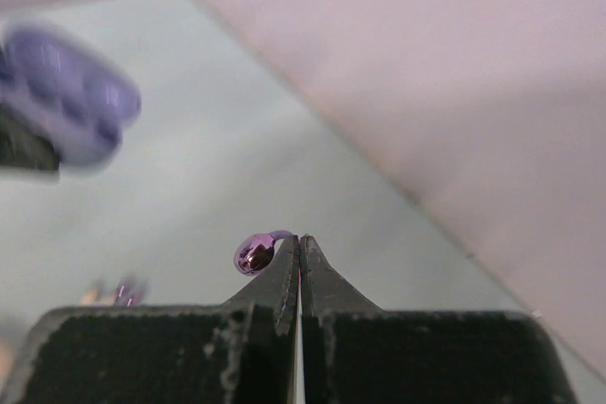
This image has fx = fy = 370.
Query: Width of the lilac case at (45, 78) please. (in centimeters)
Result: 4.2 cm
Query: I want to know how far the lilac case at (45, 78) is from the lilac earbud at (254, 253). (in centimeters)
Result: 13.0 cm
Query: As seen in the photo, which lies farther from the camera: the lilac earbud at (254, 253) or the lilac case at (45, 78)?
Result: the lilac case
